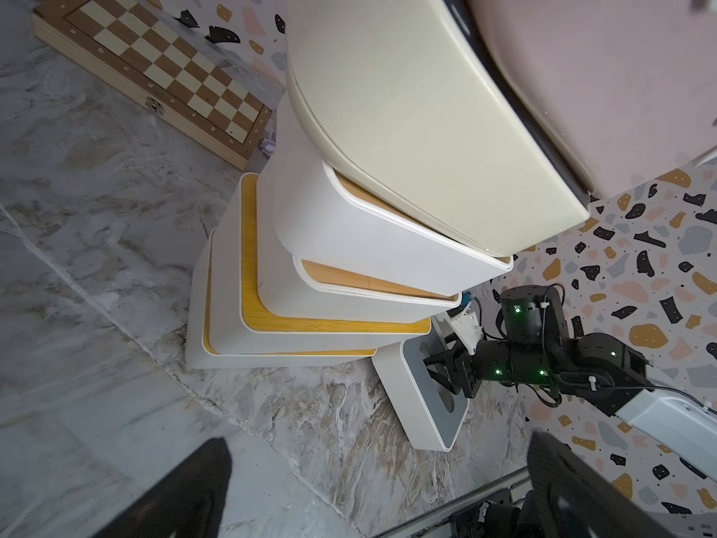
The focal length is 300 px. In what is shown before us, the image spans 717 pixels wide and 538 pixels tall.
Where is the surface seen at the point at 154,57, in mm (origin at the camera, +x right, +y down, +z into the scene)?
(-261, -256, 425)

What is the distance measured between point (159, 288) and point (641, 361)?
0.57 meters

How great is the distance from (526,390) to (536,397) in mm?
29

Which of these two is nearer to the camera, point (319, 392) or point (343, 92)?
point (343, 92)

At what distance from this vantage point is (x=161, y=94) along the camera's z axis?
412mm

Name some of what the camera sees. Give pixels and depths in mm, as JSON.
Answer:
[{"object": "chessboard", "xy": [157, 74], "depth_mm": 418}]

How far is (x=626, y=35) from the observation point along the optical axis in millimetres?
81

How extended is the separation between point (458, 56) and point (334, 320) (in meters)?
0.19

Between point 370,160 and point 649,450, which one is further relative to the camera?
point 649,450

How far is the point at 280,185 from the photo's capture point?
176 mm

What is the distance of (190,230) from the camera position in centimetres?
40.2

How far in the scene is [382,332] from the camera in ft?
0.91

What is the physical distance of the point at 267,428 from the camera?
0.37m

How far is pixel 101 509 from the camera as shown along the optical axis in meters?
0.27

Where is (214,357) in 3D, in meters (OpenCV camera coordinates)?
(-0.134, 0.079, 0.295)

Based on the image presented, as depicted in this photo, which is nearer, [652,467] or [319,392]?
[319,392]

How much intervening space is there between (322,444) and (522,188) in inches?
15.44

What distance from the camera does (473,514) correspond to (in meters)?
0.51
